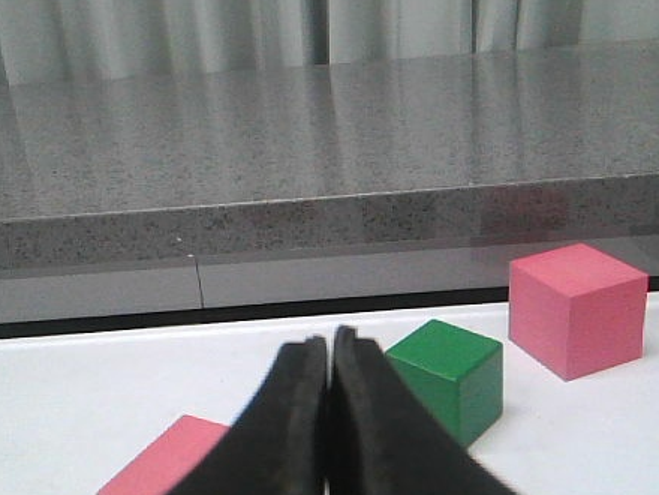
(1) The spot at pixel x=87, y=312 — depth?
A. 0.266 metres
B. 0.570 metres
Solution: B.
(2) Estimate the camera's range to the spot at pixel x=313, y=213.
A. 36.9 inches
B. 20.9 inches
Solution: B.
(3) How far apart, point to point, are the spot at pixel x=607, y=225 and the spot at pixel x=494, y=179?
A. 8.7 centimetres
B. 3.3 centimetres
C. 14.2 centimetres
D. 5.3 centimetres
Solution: A.
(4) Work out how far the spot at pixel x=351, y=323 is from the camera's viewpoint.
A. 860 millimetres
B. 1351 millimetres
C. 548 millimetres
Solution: C.
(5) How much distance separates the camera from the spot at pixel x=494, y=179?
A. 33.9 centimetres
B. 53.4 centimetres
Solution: B.
